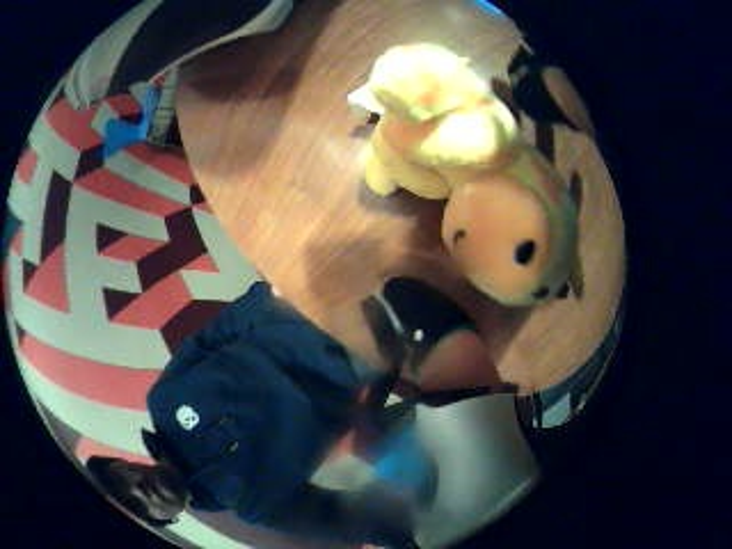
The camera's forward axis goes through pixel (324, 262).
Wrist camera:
Q1. Is the spot at (x=330, y=168) farther from the camera than the spot at (x=250, y=213), or is it the other way around?
A1. spot at (x=250, y=213)

Q2. Tell me the distance from the viewpoint to the spot at (x=321, y=165). I need it in m. Leave out the unit.
A2. 0.105

Q3. Could you estimate how far the spot at (x=280, y=133) is from the camera in m? Leave out the unit.
A3. 0.105

Q4. How far apart, point to point, are the spot at (x=291, y=172) and the spot at (x=330, y=168) in m? Leave out the unit.
A4. 0.028

Q5. Guess how far the spot at (x=291, y=172) is from the lens. I need it in m. Leave out the unit.
A5. 0.113

Q6. What depth does the camera see the spot at (x=275, y=138) at in m? Leave out the unit.
A6. 0.107

